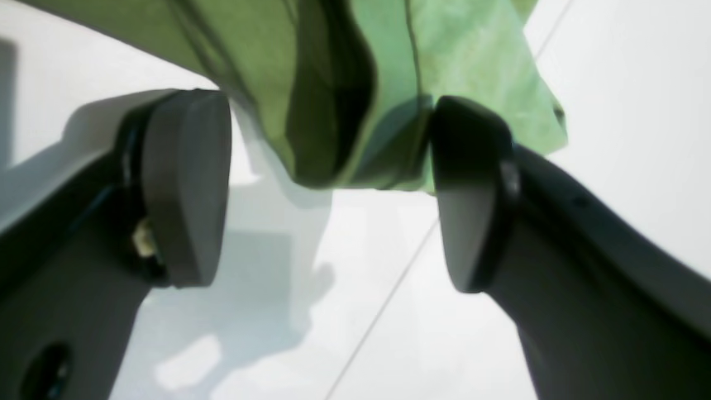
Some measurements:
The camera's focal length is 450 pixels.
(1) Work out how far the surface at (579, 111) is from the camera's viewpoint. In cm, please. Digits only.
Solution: 22.4
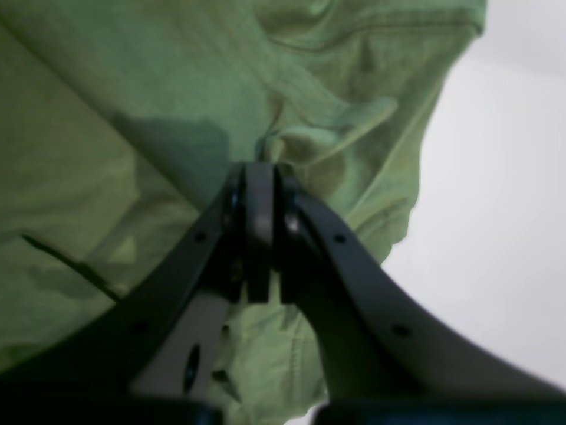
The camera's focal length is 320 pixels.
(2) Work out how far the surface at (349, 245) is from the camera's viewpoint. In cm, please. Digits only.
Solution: 8.1
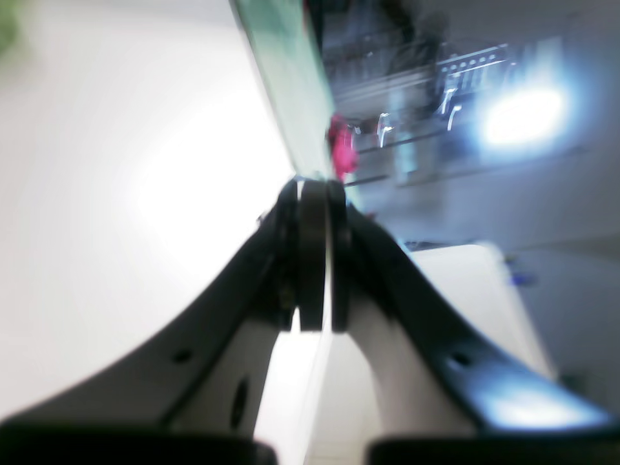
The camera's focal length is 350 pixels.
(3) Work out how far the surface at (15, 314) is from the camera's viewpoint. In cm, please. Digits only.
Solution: 26.9
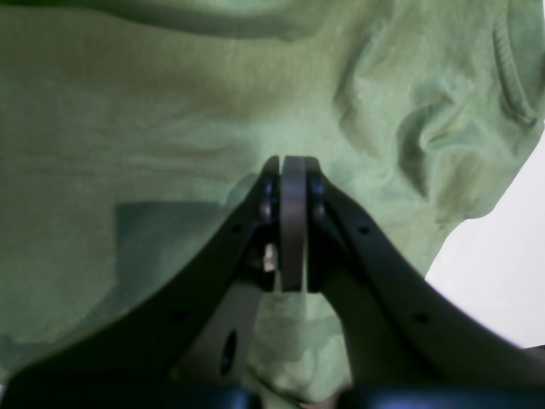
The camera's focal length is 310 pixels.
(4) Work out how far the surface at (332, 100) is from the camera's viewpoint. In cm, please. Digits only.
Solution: 15.6
